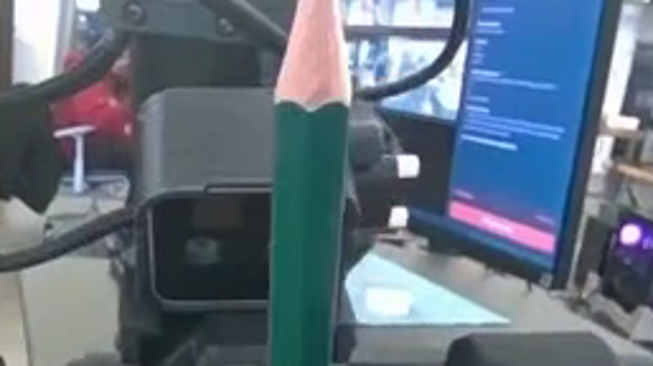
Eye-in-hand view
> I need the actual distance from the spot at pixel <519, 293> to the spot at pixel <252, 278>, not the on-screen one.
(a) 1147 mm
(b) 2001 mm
(a) 1147 mm
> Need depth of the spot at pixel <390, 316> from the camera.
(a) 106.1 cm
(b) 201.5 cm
(a) 106.1 cm
